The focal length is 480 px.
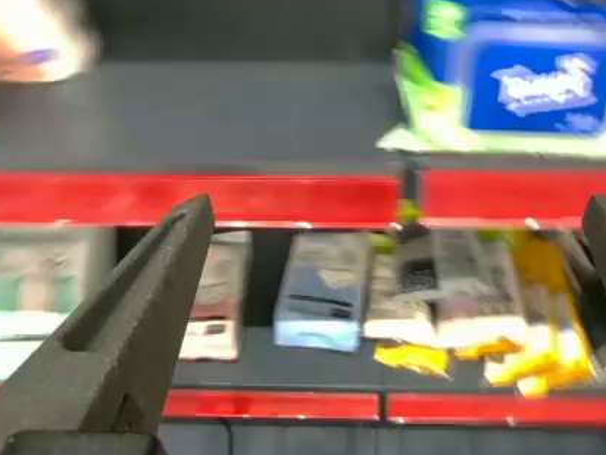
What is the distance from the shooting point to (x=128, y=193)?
36.4 cm

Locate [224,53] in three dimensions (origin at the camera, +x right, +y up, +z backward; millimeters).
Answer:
(-72, 161, -462)

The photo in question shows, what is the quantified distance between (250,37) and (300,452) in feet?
2.600

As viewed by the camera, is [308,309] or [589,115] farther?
[308,309]

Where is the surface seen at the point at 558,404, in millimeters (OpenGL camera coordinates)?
(345, -240, -625)

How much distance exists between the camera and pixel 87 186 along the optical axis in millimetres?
365

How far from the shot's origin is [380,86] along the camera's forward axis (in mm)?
411

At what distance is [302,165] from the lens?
0.347m

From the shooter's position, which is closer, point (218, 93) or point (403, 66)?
point (403, 66)

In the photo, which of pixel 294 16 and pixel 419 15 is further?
pixel 294 16

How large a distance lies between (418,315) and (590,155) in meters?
0.410

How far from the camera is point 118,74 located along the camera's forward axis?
45.1 cm

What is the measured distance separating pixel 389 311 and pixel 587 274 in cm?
30.6

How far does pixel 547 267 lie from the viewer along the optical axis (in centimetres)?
69.6

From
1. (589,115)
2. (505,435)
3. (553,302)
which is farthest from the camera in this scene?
(505,435)

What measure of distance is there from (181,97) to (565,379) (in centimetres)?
57.1

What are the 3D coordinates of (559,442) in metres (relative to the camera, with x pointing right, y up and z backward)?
(0.482, -0.406, -0.866)

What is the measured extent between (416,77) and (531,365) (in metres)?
0.473

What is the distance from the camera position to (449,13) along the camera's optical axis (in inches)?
11.35

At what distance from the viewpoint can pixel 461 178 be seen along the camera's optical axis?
325 millimetres

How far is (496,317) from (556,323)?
0.092 meters

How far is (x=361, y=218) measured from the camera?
1.142 feet

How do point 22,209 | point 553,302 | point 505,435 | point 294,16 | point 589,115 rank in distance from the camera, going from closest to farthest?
point 589,115
point 22,209
point 294,16
point 553,302
point 505,435
